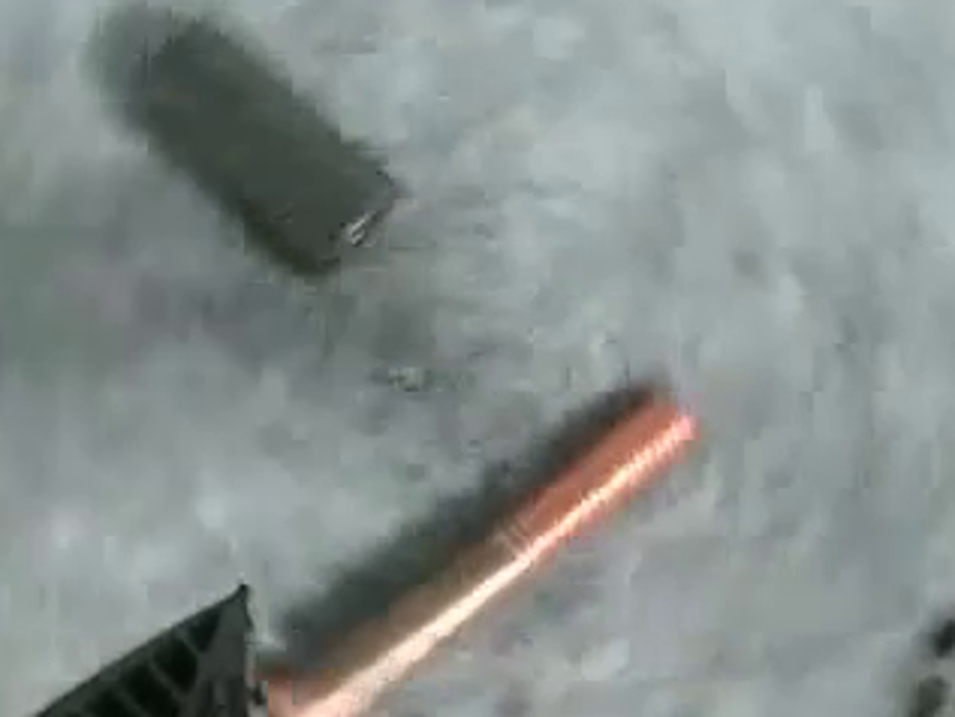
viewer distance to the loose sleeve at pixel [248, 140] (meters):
0.174
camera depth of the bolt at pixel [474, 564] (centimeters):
17.9
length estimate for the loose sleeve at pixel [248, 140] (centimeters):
4.7
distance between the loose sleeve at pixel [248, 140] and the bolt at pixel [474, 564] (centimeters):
6.2
